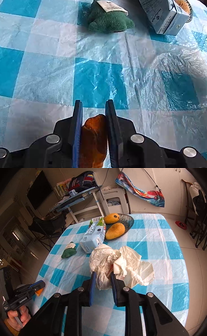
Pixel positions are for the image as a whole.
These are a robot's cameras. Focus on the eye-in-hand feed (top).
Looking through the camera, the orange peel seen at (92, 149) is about four inches away.
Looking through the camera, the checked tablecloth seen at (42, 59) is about seven inches away.
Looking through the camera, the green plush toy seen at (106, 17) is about eight inches away.
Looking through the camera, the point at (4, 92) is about five inches away.
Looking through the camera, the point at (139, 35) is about nine inches away.
